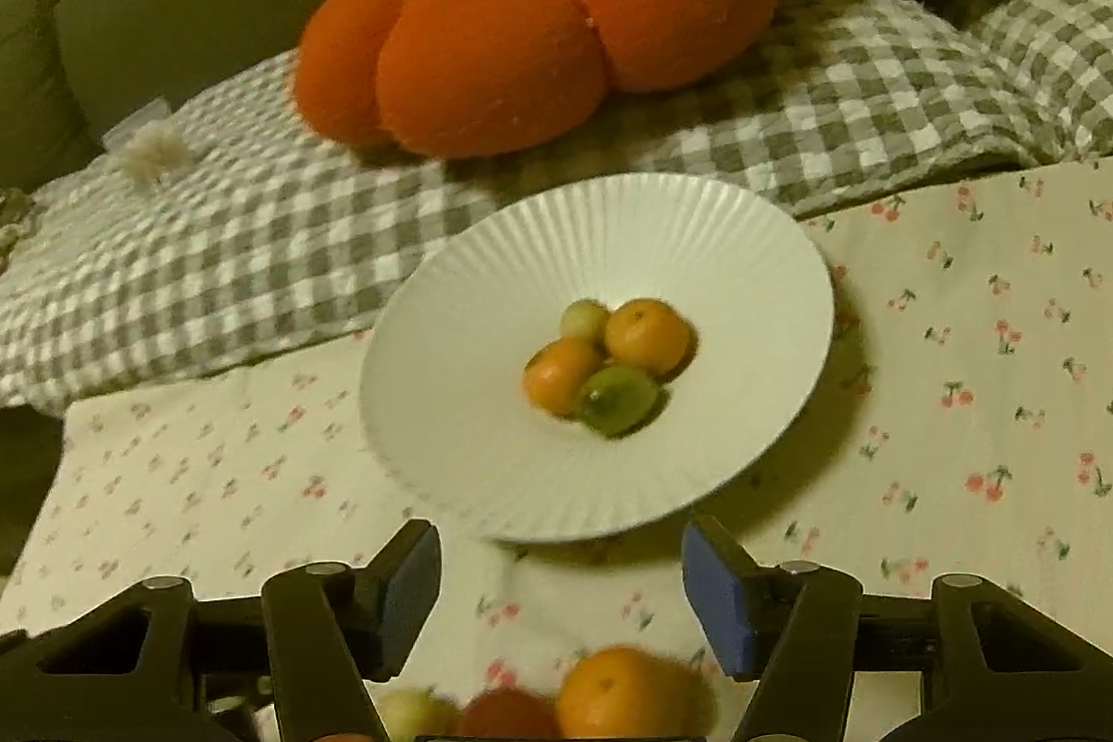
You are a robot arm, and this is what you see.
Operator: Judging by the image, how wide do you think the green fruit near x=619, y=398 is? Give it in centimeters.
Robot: about 3.1 cm
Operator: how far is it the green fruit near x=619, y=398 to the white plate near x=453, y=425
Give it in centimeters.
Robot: about 7.5 cm
